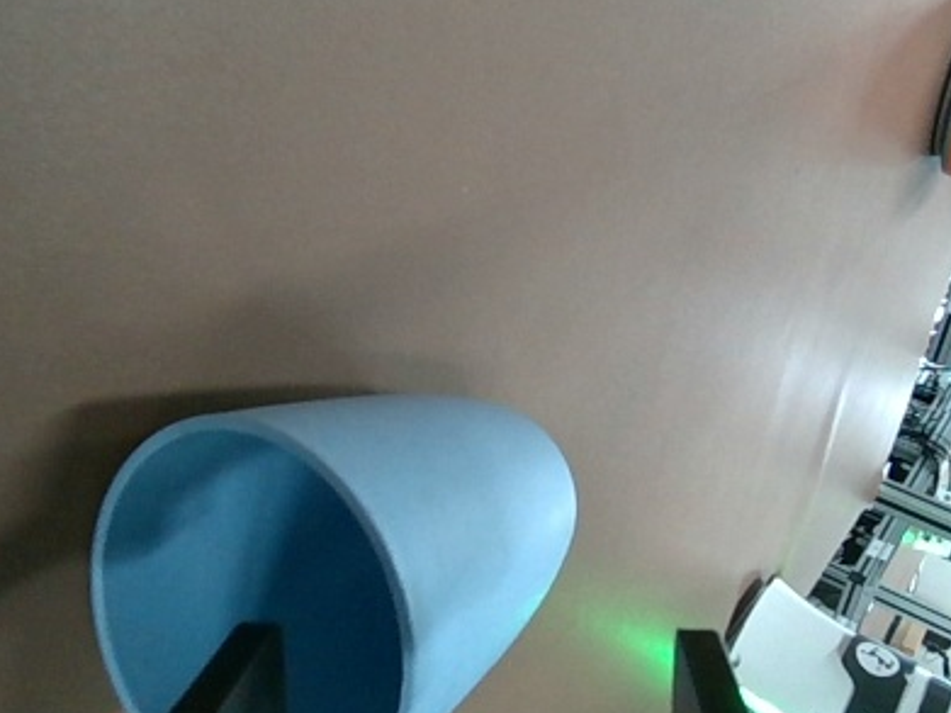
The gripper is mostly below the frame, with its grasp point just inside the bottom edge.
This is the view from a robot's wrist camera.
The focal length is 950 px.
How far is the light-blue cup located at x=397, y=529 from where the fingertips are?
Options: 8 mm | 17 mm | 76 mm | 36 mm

36 mm

